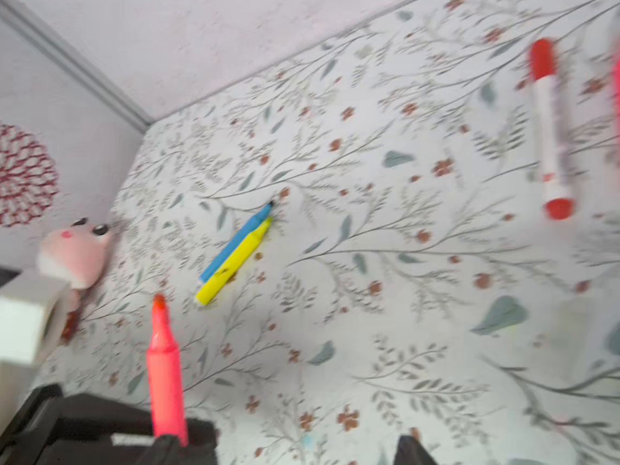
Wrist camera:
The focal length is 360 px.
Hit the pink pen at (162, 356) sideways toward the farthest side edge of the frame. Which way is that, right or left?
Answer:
right
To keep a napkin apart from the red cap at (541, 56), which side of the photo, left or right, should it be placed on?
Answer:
left
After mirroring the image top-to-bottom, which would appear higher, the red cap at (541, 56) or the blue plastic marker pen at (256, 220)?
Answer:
the blue plastic marker pen
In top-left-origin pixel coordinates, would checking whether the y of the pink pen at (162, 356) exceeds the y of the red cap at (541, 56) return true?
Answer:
yes
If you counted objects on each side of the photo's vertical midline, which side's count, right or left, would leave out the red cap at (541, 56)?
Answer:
left
